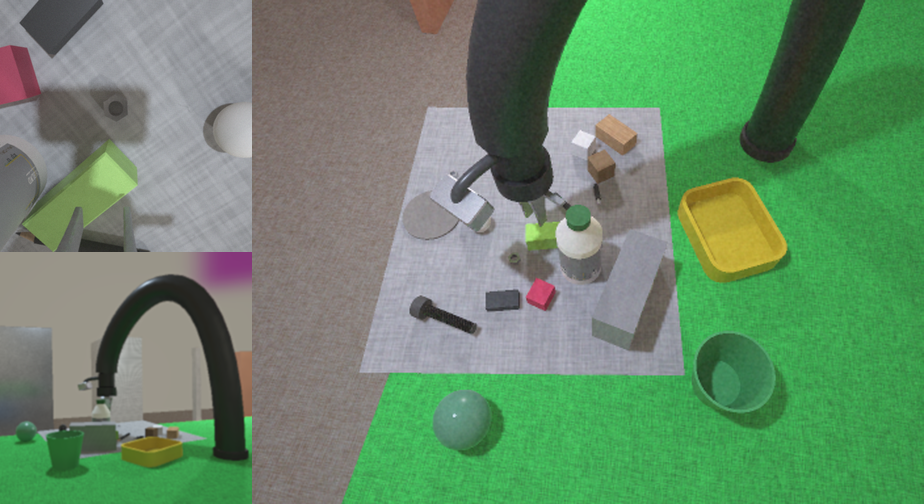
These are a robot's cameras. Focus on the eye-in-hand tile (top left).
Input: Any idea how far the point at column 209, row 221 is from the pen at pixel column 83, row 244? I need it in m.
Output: I'd say 0.101 meters.
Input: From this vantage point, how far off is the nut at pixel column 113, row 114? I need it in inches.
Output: About 6.3 inches.
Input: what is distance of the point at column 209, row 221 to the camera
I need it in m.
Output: 0.188 meters or so.
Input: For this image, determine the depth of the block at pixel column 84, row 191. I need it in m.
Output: The camera is 0.151 meters from the block at pixel column 84, row 191.
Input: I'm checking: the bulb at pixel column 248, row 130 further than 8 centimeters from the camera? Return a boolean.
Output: True
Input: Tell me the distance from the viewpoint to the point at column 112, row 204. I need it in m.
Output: Roughly 0.153 meters.
